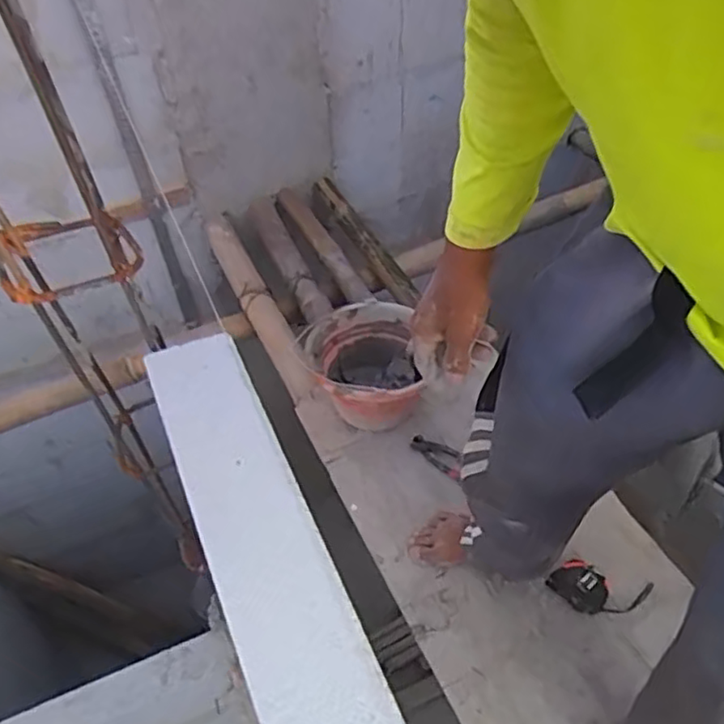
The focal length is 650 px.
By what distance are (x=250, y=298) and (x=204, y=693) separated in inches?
32.69

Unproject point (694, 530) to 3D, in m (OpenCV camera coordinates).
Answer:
(0.705, 0.358, 1.375)

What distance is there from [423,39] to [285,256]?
644 mm

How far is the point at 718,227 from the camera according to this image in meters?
0.27

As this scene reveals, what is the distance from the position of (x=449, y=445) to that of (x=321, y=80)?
0.95 metres

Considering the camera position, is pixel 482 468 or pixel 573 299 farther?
pixel 482 468

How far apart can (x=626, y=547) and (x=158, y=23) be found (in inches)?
53.39

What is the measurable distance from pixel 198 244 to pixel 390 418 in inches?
37.55

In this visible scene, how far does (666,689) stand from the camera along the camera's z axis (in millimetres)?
683

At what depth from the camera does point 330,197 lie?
1.82m

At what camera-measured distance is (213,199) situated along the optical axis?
1709 millimetres

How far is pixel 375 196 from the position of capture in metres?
1.99

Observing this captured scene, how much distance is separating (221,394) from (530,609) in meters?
0.78

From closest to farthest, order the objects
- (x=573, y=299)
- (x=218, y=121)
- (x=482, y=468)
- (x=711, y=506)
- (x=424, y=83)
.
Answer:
(x=573, y=299), (x=482, y=468), (x=711, y=506), (x=218, y=121), (x=424, y=83)

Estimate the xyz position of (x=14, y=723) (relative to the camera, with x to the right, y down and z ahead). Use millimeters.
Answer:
(-598, 622, 1115)

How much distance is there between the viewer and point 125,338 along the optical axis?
6.063 ft

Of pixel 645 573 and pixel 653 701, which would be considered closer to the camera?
pixel 653 701

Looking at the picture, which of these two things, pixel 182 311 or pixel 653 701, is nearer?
pixel 653 701

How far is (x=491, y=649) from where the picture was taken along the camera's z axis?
1.03 m

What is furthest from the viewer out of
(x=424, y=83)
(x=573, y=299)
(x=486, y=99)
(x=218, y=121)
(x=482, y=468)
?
(x=424, y=83)

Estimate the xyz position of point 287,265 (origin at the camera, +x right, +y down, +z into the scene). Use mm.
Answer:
(-186, -241, 1611)

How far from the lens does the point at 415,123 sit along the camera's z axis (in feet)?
5.96

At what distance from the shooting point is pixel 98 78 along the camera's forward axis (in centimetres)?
132.5
